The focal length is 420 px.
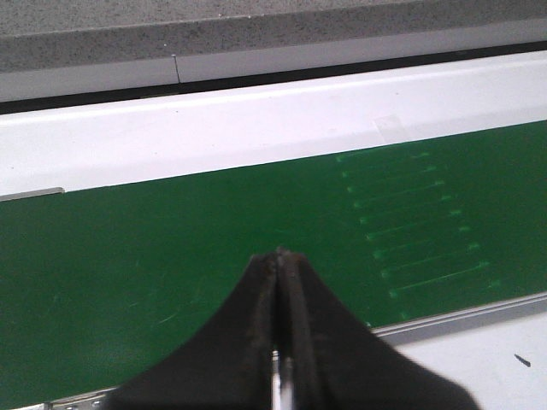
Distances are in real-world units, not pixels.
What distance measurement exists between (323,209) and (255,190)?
5.7 cm

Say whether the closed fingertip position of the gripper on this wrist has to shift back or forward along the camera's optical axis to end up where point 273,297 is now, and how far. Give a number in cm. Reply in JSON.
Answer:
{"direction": "back", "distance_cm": 2.5}

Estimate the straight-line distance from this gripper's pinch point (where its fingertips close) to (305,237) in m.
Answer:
0.206

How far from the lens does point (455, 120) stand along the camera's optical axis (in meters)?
0.491

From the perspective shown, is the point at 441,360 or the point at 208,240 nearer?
the point at 208,240

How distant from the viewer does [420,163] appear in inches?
14.42

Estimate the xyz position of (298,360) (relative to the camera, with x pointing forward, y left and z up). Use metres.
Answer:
(0.067, -0.004, -0.027)

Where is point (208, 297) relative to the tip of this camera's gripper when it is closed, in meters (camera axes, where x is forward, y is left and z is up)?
(0.175, 0.045, -0.043)

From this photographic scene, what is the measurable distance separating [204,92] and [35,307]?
0.299m

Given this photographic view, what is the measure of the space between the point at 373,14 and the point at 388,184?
8.32 inches

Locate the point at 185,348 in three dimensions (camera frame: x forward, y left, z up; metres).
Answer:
(0.068, 0.014, -0.026)

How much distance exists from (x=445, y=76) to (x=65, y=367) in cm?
50.6

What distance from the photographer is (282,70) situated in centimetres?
51.2

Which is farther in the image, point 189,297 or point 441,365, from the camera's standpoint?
point 441,365

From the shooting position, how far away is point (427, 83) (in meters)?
0.526

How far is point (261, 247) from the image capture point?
1.034 ft

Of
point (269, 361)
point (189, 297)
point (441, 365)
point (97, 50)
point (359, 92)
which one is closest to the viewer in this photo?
point (269, 361)

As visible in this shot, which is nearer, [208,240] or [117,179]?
[208,240]

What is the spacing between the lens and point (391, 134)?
47.6cm

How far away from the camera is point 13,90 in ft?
1.469

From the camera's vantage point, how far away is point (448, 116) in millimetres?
495

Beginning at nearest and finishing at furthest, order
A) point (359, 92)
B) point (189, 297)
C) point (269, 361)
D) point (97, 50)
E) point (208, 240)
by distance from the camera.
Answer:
point (269, 361), point (189, 297), point (208, 240), point (97, 50), point (359, 92)

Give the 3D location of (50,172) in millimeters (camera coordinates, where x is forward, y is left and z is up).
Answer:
(422, 222, 16)

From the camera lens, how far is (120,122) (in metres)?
0.464

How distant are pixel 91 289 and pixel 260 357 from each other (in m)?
0.262

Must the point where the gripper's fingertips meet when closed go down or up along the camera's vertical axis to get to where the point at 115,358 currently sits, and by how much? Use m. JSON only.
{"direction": "down", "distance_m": 0.074}

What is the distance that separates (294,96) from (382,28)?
0.122 metres
